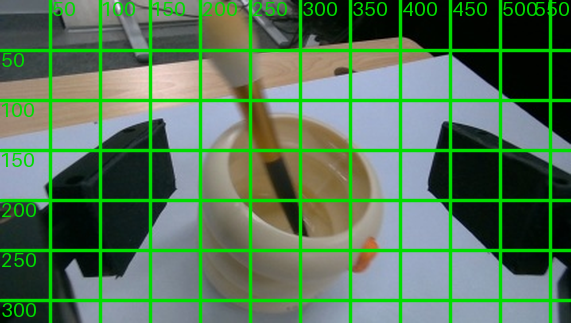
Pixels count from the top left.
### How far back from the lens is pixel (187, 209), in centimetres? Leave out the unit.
23.0

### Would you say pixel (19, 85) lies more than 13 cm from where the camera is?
Yes.

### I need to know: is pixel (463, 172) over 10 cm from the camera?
No.

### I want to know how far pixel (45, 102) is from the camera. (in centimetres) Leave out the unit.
29.1

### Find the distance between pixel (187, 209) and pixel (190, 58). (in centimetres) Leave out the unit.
138.5

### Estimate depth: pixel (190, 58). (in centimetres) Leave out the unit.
144.0

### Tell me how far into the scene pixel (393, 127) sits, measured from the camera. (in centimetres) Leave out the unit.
37.1

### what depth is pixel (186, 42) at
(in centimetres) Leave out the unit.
152.3

